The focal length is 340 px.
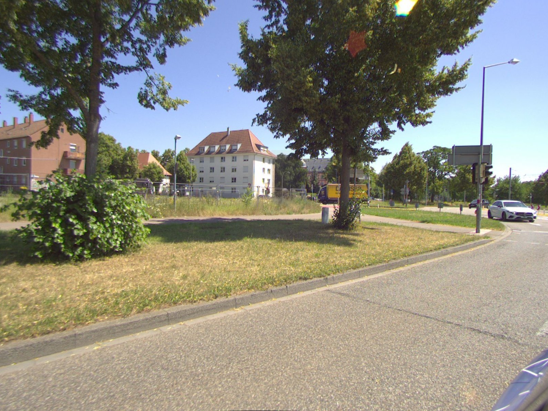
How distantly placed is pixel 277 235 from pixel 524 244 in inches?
323

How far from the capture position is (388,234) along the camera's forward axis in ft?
43.3

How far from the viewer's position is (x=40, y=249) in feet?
21.0

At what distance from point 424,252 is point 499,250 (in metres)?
3.24

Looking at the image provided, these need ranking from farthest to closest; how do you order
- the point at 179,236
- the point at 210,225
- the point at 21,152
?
the point at 21,152
the point at 210,225
the point at 179,236

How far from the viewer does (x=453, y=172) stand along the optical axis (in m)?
80.5

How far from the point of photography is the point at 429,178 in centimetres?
8107

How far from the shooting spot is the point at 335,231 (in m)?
13.4

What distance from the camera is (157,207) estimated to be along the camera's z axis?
1856 cm

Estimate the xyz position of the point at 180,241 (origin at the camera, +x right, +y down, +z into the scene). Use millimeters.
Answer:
(-2780, 1022, 9963)

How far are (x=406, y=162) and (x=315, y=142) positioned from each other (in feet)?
178

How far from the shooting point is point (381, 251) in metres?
8.54

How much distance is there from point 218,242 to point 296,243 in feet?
7.40

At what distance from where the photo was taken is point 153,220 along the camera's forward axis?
16.6 metres

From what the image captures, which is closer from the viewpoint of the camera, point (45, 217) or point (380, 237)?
point (45, 217)

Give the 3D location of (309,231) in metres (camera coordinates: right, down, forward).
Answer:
(1.36, 0.94, 13.10)

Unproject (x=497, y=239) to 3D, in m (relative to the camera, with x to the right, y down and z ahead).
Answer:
(8.37, 1.22, 13.14)

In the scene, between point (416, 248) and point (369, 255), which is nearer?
point (369, 255)

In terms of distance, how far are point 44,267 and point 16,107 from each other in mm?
4240

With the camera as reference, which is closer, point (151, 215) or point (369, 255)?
point (369, 255)

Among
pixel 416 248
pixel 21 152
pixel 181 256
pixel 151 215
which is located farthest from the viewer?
pixel 21 152

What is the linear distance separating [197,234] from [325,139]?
7.53 metres

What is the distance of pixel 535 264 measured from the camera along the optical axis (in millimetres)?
8116
